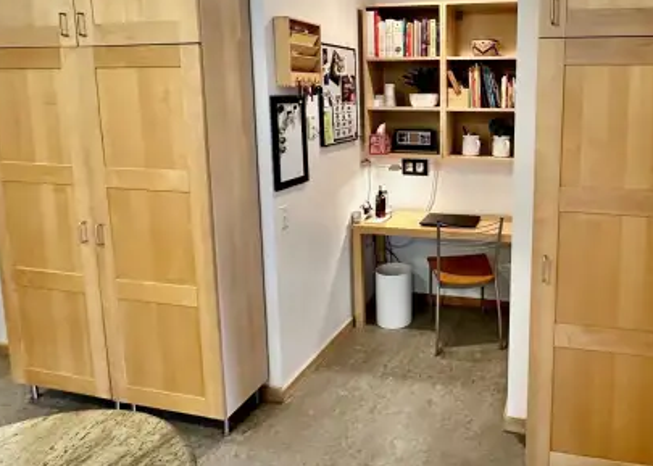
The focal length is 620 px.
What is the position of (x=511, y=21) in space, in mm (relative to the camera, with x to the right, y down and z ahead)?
(1243, -1419, 4013)

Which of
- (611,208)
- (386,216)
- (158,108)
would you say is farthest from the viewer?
(386,216)

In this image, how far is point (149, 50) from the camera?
268cm

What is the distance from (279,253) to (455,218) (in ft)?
4.72

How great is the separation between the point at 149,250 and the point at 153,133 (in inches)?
21.1

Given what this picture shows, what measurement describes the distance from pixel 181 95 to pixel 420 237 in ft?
7.12

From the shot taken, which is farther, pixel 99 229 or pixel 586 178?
pixel 99 229

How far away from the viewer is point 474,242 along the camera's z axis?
4.40m

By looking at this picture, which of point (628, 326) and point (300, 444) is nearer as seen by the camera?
point (628, 326)

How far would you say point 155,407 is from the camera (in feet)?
10.1

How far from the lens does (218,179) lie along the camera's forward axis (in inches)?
109

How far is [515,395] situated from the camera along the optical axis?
113 inches

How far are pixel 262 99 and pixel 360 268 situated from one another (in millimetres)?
1589

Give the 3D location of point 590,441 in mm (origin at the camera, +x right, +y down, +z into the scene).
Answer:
(1023, 806, 2322)

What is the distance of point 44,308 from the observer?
10.7 ft

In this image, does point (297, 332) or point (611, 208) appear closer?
point (611, 208)

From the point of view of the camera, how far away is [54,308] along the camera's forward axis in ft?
10.6

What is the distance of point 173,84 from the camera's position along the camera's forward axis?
2.67m

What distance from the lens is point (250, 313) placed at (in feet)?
10.2

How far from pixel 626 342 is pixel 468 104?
7.19 ft

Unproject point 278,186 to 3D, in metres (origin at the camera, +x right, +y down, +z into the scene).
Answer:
(-0.23, -0.24, 3.14)

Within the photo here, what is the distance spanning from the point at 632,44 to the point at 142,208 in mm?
2121

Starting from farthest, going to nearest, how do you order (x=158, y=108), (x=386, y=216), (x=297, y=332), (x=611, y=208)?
1. (x=386, y=216)
2. (x=297, y=332)
3. (x=158, y=108)
4. (x=611, y=208)
